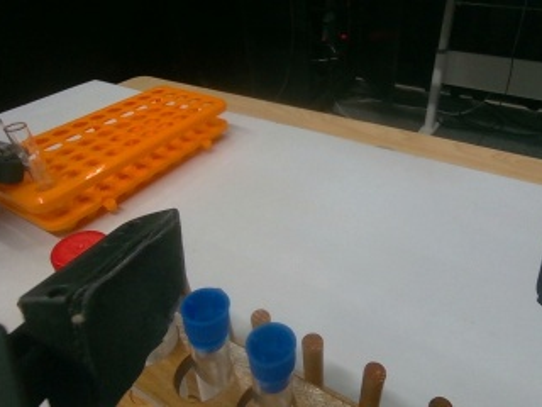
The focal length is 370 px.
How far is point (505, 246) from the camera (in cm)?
32.0
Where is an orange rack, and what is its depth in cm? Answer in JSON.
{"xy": [107, 151], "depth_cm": 36.7}
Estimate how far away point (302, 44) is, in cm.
161.8
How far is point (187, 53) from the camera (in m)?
1.691
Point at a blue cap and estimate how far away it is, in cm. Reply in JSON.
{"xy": [271, 338], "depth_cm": 12.6}
